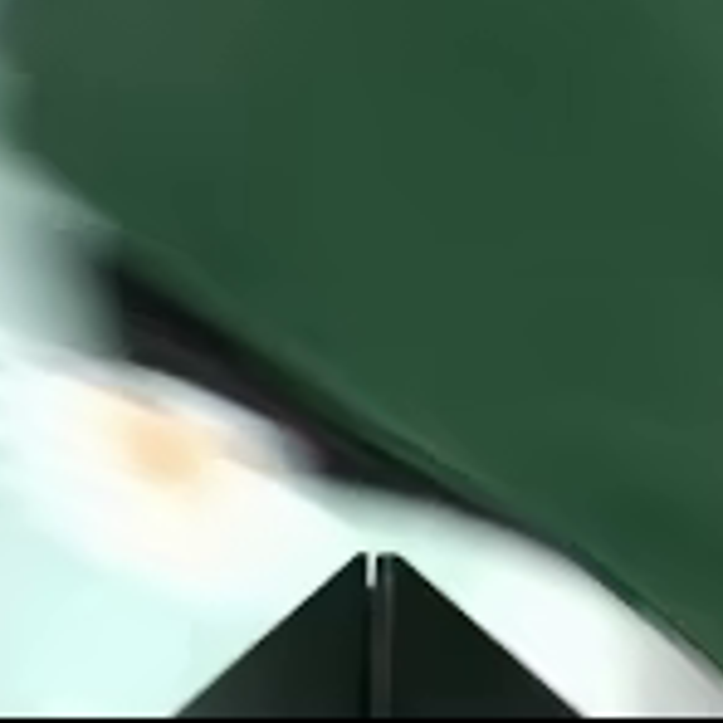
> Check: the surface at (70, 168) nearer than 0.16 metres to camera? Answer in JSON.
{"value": false}
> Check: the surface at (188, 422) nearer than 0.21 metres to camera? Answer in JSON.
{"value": false}
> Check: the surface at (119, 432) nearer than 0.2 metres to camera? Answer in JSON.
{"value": false}
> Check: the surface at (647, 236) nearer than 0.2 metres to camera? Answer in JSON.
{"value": false}
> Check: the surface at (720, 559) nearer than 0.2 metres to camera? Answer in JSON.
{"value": false}
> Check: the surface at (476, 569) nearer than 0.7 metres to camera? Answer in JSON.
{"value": true}
